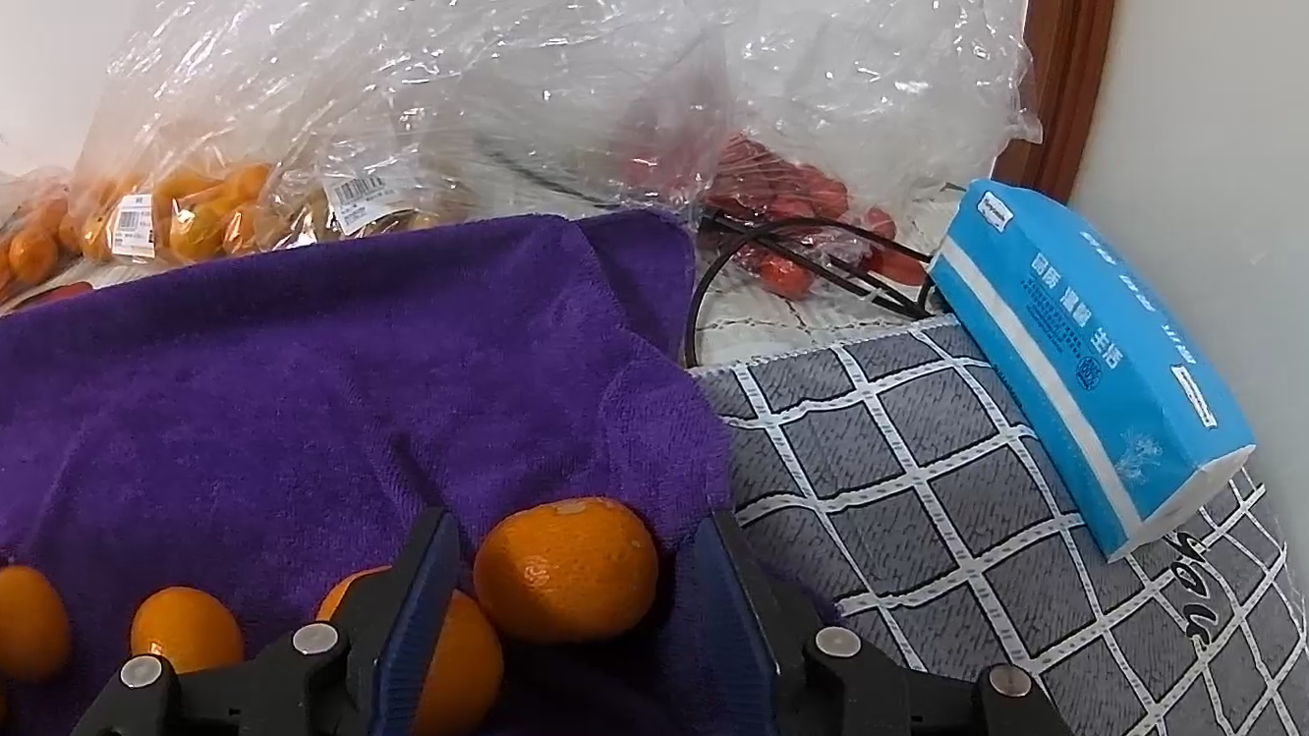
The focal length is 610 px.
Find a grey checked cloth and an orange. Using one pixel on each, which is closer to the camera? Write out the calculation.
Grey checked cloth: at (895, 483), depth ~ 17.9 cm
Orange: at (567, 568), depth ~ 12.0 cm
Depths: 12.0 < 17.9
Closer: orange
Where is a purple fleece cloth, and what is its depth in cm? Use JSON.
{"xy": [246, 430], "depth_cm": 19.5}
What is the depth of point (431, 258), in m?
0.24
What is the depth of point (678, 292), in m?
0.25
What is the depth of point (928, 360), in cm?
20.8
